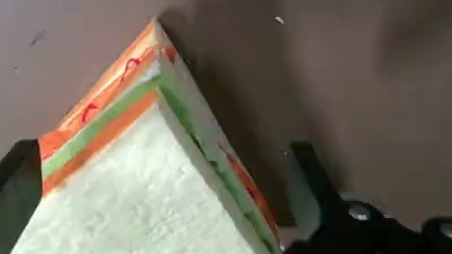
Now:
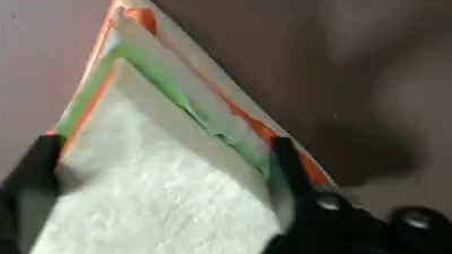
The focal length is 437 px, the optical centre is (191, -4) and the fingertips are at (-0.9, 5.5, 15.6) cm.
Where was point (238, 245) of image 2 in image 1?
out of view
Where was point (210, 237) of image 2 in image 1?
[180, 250]
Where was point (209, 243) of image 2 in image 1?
out of view
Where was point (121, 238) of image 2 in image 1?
[103, 244]
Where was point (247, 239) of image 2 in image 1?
out of view
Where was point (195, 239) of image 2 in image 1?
[167, 251]
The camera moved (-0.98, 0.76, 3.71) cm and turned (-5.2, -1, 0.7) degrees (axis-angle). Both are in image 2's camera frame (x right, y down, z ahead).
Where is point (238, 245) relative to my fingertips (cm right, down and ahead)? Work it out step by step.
Same point in image 1: out of view, so can't triangulate
Estimated depth ≈ 13.8 cm
Right of the camera = (x - centre x) * depth / focal length = (238 - 191) * 13.8 / 437 = 1.5 cm
Down from the camera = (y - centre y) * depth / focal length = (245 - (-4)) * 13.8 / 437 = 7.9 cm
Offset = (right, down, depth) - fingertips = (1.5, 7.9, 13.8) - (-0.9, 5.5, 15.6) = (2.4, 2.4, -1.8) cm
Is that point where the fingertips would close? no
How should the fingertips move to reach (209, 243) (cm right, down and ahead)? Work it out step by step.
Same point in image 1: out of view, so can't triangulate
Estimated depth ≈ 13.8 cm
Right of the camera = (x - centre x) * depth / focal length = (209 - 191) * 13.8 / 437 = 0.6 cm
Down from the camera = (y - centre y) * depth / focal length = (243 - (-4)) * 13.8 / 437 = 7.8 cm
Offset = (right, down, depth) - fingertips = (0.6, 7.8, 13.8) - (-0.9, 5.5, 15.6) = (1.5, 2.3, -1.8) cm
Is that point where the fingertips would close? no
